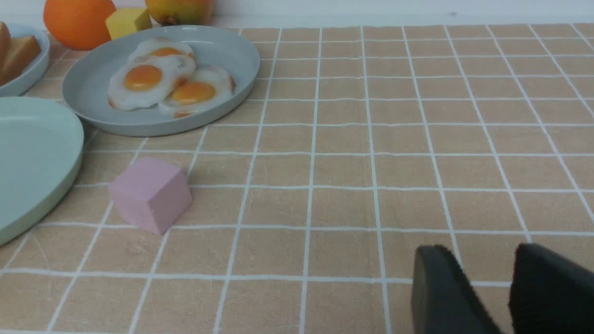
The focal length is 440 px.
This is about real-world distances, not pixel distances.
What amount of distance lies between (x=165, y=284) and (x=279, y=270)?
0.070 meters

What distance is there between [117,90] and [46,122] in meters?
0.066

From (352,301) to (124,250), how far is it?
0.152 meters

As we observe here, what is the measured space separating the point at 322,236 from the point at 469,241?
95mm

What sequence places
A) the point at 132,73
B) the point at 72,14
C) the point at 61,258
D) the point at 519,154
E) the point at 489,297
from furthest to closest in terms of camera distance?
the point at 72,14
the point at 132,73
the point at 519,154
the point at 61,258
the point at 489,297

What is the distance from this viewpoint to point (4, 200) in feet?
1.082

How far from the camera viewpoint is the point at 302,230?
29.6cm

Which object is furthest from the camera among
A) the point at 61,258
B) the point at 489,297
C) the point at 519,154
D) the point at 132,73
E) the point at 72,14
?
the point at 72,14

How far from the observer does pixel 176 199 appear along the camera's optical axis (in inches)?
11.87

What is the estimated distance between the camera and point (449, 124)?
1.228ft

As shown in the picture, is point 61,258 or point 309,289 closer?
point 309,289

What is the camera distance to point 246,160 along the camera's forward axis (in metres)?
0.352

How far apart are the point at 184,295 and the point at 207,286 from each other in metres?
0.014

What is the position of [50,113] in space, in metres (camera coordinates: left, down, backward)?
(0.217, -0.047, -0.393)

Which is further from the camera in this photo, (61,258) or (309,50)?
(309,50)

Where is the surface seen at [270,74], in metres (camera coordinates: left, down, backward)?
(0.027, -0.095, -0.452)

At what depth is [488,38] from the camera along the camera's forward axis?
1.597ft

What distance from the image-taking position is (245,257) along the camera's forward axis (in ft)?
0.925

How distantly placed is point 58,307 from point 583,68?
1.608 feet

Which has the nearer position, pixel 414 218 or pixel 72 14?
pixel 414 218

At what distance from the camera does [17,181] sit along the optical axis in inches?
13.52

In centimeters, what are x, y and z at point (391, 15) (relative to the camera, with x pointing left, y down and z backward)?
(-11.6, -18.7, -54.3)

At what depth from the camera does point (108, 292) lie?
26.8 cm
